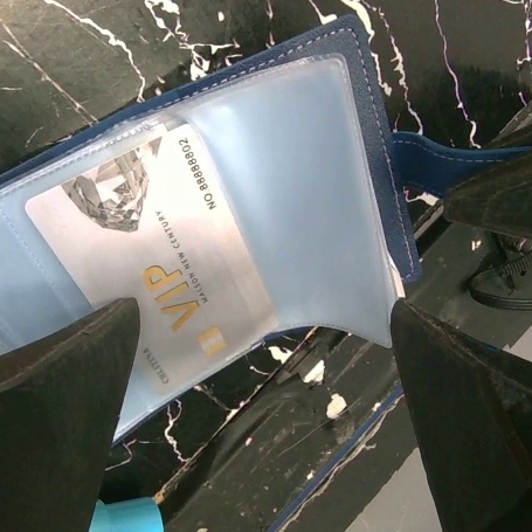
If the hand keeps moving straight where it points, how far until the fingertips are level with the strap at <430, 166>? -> 1.5 inches
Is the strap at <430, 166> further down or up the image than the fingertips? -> up
